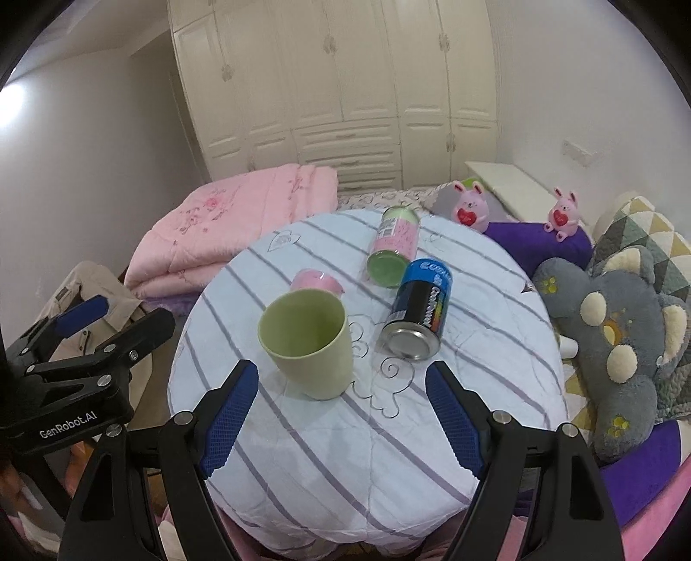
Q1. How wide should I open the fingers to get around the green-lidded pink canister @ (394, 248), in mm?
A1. I'd put it at 60 millimetres.

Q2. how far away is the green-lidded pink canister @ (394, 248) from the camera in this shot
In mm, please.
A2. Its depth is about 343 millimetres.

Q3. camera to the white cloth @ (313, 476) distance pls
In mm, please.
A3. Somewhere near 209 millimetres.

